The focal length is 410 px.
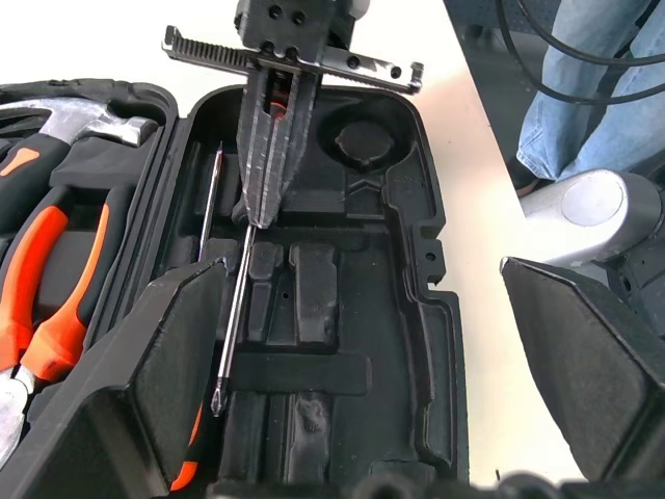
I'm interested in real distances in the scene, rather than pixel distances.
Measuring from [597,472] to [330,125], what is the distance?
22.2 cm

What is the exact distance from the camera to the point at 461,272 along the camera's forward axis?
0.728ft

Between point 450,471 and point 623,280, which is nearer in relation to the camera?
point 450,471

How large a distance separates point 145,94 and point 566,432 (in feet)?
0.910

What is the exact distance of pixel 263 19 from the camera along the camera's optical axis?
0.155 m

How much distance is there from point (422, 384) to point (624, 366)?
122mm

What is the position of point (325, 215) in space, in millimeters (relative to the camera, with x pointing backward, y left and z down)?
(-222, 3, -19)

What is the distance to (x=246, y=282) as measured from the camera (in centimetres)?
19.4

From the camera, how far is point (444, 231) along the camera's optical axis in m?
0.236

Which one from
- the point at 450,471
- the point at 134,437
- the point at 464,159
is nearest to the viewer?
the point at 134,437

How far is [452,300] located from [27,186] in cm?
22.6

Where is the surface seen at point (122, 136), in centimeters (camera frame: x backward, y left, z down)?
(-24.2, 12.4, -6.8)

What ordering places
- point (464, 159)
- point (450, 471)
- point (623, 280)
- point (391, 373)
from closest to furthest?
1. point (450, 471)
2. point (391, 373)
3. point (464, 159)
4. point (623, 280)

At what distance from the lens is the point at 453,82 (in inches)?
12.04

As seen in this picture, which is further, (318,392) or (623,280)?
(623,280)

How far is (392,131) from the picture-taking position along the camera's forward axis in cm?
25.3

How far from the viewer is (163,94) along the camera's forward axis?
253 mm

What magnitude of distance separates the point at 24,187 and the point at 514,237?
270 mm

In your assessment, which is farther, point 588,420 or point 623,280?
point 623,280

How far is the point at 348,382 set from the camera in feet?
0.605

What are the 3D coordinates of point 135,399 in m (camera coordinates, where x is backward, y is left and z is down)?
(-0.059, 0.028, 0.021)

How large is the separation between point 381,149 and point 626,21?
0.796 m

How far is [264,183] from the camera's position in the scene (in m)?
0.192
